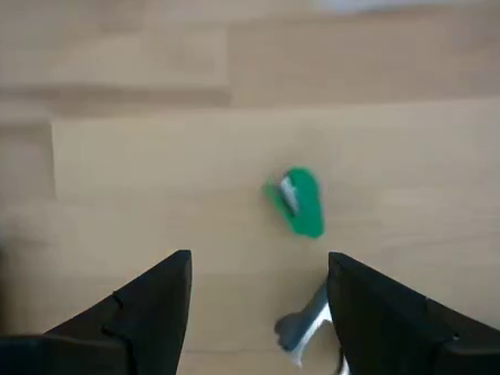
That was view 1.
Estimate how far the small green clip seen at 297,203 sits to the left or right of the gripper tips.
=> 0.029 m to the right
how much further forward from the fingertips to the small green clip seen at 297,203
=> 0.085 m
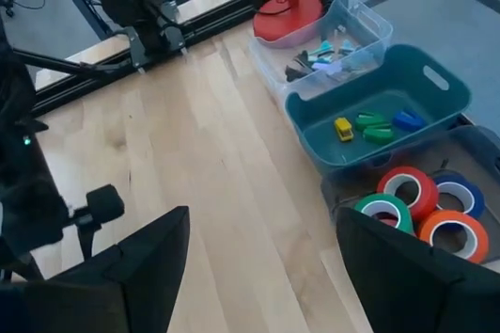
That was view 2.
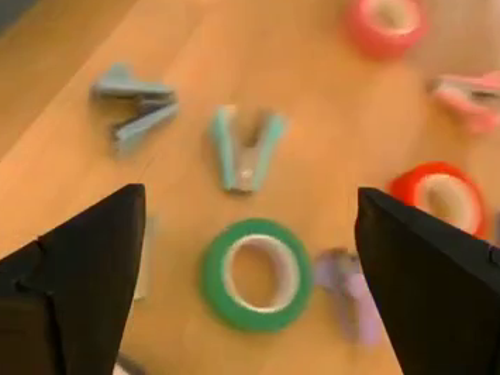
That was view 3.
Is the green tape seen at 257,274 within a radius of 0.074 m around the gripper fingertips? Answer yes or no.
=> No
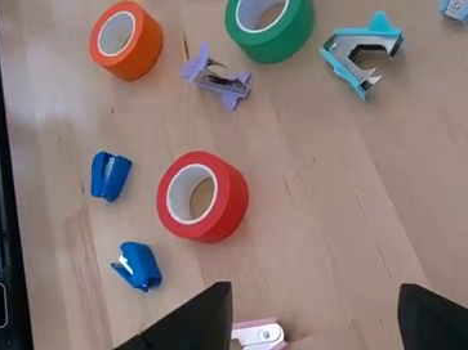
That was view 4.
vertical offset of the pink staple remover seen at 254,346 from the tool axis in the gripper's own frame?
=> 0.103 m down
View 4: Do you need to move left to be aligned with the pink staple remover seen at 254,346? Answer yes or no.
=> Yes
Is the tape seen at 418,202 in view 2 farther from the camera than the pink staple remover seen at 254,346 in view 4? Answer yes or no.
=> Yes
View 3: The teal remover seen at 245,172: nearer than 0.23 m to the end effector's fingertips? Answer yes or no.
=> Yes
